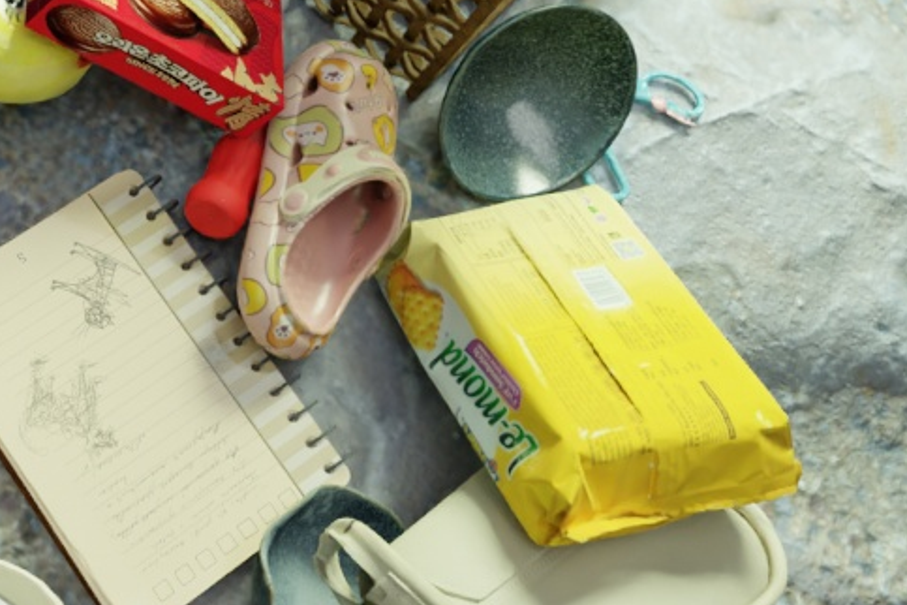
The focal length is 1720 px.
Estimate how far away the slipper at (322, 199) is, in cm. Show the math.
Edges: (353, 45), (286, 360)
Real size parallel to the image plane ≈ 18.5 cm
Size in pixels = √((353 - 286)² + (360 - 45)²) = 322 px
Distance from the camera = focal length · real size / size in pixels = 1720 · 18.5 / 322 = 98.8 cm
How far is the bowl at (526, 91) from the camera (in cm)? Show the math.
Edges: (442, 103), (635, 103)
Real size parallel to the image plane ≈ 11.9 cm
Size in pixels = 635 - 442 = 193 px
Distance from the camera = focal length · real size / size in pixels = 1720 · 11.9 / 193 = 106.1 cm
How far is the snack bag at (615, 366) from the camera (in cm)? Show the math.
Edges: (488, 205), (682, 518)
Real size parallel to the image plane ≈ 20.5 cm
Size in pixels = √((682 - 488)² + (518 - 205)²) = 368 px
Distance from the camera = focal length · real size / size in pixels = 1720 · 20.5 / 368 = 95.8 cm
